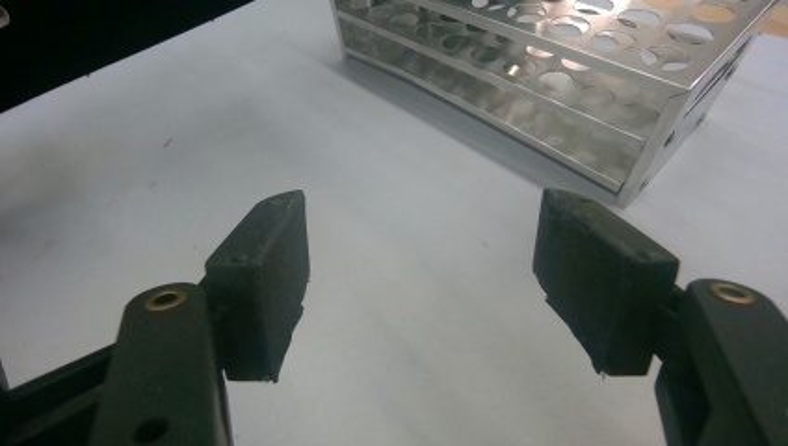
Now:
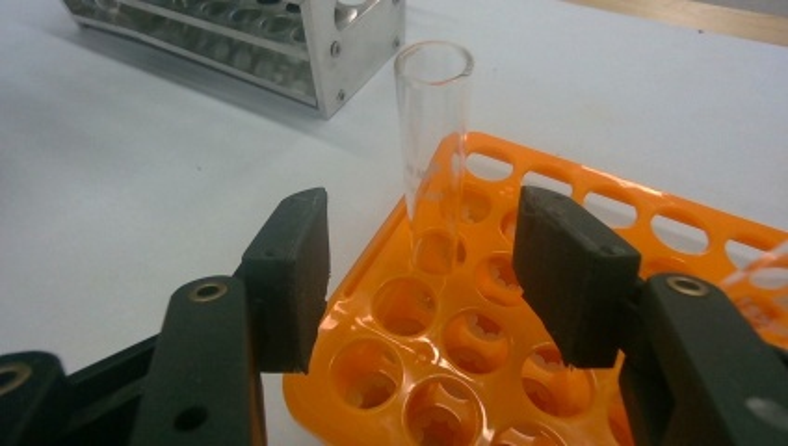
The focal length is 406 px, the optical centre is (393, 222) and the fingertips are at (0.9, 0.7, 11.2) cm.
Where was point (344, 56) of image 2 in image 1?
[670, 143]
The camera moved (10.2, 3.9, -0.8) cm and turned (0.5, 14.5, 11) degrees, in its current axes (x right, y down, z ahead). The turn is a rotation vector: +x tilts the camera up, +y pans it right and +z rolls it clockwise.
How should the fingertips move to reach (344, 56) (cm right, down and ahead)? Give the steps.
In image 1: (670, 143)
Lens distortion: small
Corrected for the turn = (670, 143) rotated by (-0.5, -14.5, -11) degrees = (523, 120)
Parallax in x = 523 - 344 = 179 px
Pixels from centre = 523 - 393 = 130 px
Depth = (focal length × move right - pixels from centre × move ahead) / parallax = (406 × 10.2 - 130 × (-0.8)) / 179 = (4141.2 - (-104)) / 179 = 4245.2 / 179 = 23.7 cm
Right of the camera = (x - centre x) × depth / focal length = (344 - 393) × 23.7 / 406 = -2.9 cm
Down from the camera = (y - centre y) × depth / focal length = (56 - 222) × 23.7 / 406 = -9.7 cm
Offset = (right, down, depth) - fingertips = (-2.9, -9.7, 23.7) - (0.9, 0.7, 11.2) = (-3.8, -10.4, 12.5) cm
Would the fingertips close on that exact spot? no
